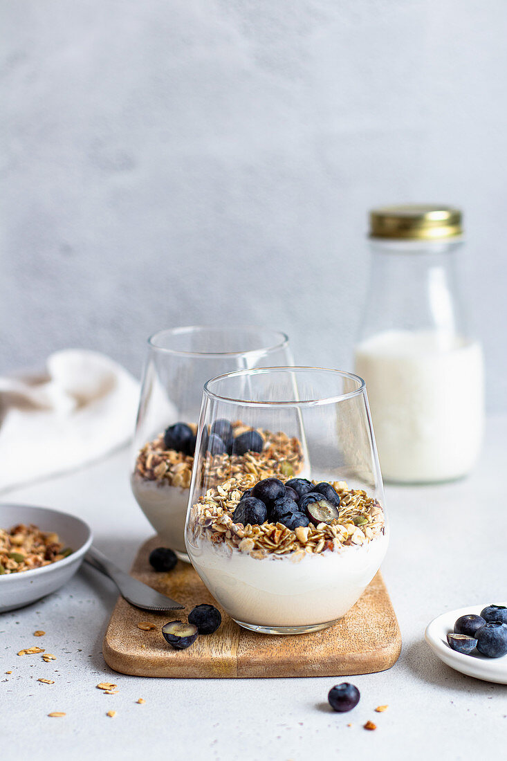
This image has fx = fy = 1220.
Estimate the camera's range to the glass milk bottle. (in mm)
About 781mm
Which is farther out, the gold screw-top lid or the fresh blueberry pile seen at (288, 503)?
The gold screw-top lid
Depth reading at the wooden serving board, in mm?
About 551mm
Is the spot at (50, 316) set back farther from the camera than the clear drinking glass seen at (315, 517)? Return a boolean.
True
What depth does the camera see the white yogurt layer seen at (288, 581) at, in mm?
About 532mm
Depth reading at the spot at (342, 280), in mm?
About 972mm
